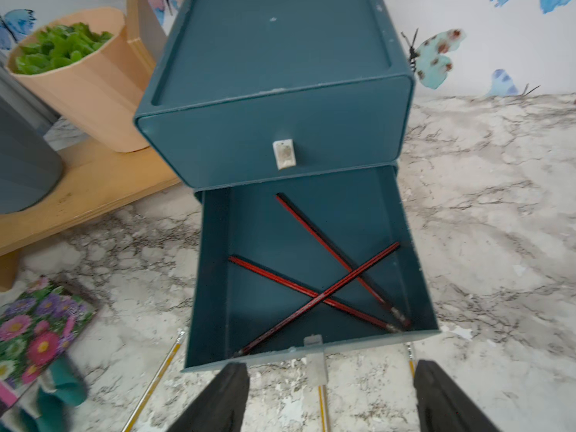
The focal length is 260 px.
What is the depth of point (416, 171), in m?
0.409
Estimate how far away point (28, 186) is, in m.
0.328
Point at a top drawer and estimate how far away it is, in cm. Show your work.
Location: (268, 71)
Opposite edges: (144, 95), (411, 95)
Size in the image = 411 - 144 = 267 px
Real size: about 18.1 cm
Distance from the camera = focal length * real size / size in the image = 260 * 18.1 / 267 = 17.6 cm
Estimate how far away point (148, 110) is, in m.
0.170
